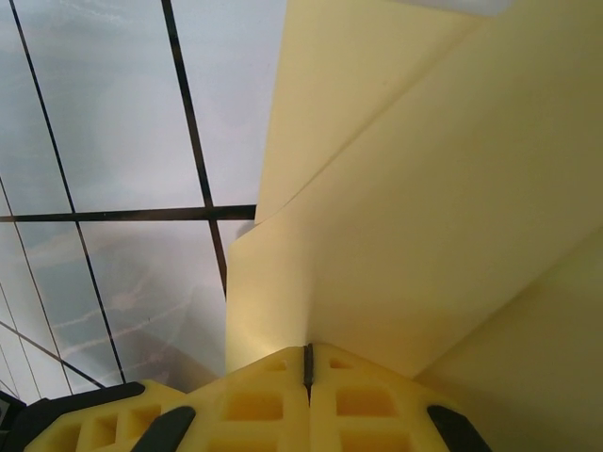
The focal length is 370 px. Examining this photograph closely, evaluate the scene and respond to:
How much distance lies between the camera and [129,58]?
0.11m

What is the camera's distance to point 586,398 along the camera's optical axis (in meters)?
0.06

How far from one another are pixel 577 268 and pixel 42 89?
0.19 meters

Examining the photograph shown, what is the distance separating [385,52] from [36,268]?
252mm

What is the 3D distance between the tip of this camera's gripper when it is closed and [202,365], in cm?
5.6

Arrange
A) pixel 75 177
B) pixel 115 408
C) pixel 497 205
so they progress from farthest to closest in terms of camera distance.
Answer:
pixel 75 177
pixel 115 408
pixel 497 205

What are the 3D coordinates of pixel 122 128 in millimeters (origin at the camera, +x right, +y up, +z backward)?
(-60, 34, -123)

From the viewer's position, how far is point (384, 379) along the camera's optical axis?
0.07 metres

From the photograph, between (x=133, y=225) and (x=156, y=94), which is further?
(x=133, y=225)

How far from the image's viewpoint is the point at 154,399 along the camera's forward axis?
0.12m

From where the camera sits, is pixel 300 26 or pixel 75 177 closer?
pixel 300 26

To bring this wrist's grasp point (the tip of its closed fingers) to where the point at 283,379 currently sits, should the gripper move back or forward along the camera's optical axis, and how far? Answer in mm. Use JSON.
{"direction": "back", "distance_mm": 21}

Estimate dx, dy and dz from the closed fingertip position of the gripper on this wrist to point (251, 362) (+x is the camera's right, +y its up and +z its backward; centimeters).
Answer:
(-1.7, -0.6, -2.0)

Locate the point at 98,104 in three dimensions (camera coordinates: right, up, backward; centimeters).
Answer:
(-7.1, 4.4, -12.9)

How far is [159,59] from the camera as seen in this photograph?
10.1 centimetres

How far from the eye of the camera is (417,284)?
72 mm

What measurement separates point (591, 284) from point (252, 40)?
7.7 cm

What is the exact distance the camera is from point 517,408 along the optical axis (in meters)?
0.07

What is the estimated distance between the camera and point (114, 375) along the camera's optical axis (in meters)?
0.19

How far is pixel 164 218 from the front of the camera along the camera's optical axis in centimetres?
12.2

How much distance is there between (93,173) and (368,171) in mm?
120

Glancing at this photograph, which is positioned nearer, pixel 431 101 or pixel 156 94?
pixel 431 101

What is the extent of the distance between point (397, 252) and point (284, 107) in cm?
3.9

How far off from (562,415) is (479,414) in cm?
1.4

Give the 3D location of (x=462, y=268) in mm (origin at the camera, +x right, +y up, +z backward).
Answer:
(28, -7, -66)

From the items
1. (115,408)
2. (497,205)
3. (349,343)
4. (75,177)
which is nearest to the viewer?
(497,205)

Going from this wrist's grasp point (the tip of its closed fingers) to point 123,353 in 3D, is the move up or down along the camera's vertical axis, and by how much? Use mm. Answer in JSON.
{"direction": "down", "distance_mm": 25}
